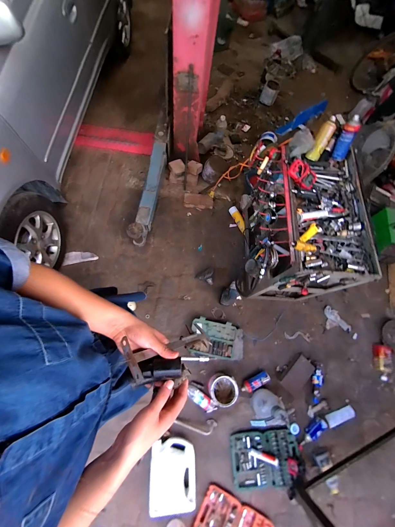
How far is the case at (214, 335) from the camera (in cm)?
134.1
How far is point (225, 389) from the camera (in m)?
1.18
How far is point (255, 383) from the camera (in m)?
1.29
